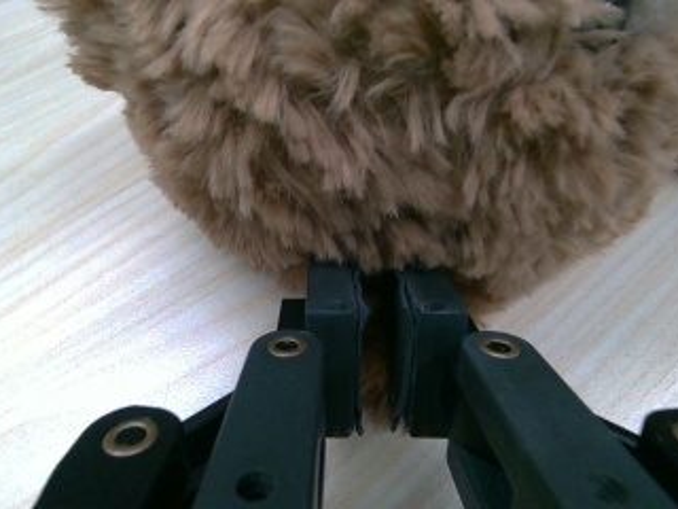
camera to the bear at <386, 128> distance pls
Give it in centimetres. 7.2 centimetres.
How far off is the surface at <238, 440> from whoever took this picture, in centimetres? 5.2 centimetres.
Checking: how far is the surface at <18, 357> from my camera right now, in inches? 4.7 inches.
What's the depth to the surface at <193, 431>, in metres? 0.062 metres.
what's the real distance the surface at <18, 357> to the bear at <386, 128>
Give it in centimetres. 11.4 centimetres.
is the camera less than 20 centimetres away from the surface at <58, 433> Yes.
